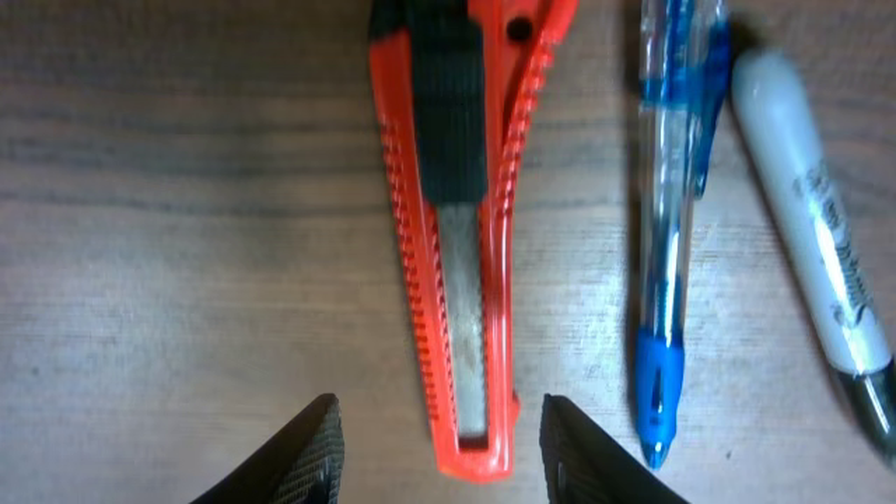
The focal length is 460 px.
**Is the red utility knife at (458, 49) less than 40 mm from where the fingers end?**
No

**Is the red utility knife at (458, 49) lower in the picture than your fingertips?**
No

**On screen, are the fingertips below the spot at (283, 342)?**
Yes

